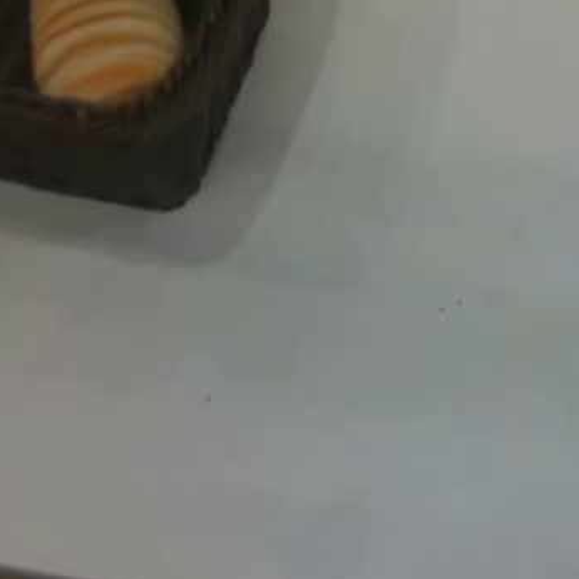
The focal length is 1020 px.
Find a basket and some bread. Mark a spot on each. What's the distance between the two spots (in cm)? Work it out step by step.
Basket: at (134, 143), depth ≈ 40.2 cm
Bread: at (104, 17), depth ≈ 44.1 cm
Offset across the image ≈ 6.6 cm
Depth offset = 44.1 − 40.2 = 3.9 cm
Straight-line distance = √(offset across the image² + depth offset²) = √(6.6² + 3.9²) = 7.7 cm
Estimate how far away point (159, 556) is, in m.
0.422
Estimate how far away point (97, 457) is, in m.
0.439
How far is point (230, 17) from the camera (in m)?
0.418
